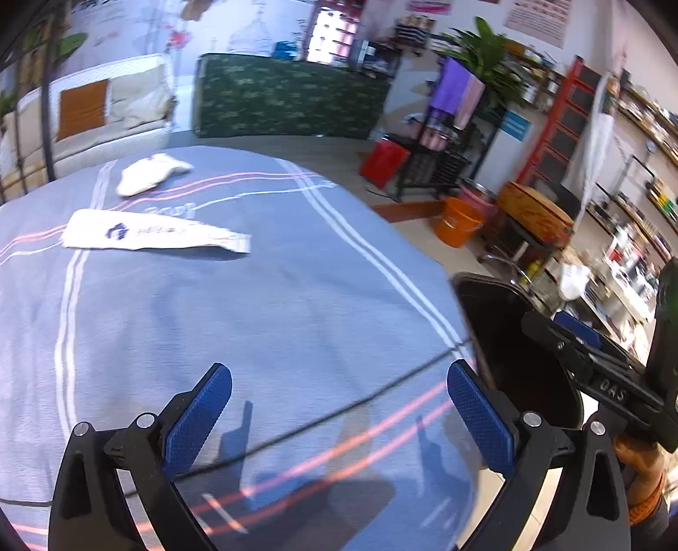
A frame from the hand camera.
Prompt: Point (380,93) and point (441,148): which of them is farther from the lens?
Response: I'd go with point (380,93).

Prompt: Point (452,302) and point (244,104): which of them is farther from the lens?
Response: I'd go with point (244,104).

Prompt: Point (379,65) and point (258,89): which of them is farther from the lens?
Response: I'd go with point (379,65).

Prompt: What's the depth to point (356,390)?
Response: Maybe 0.16 m.

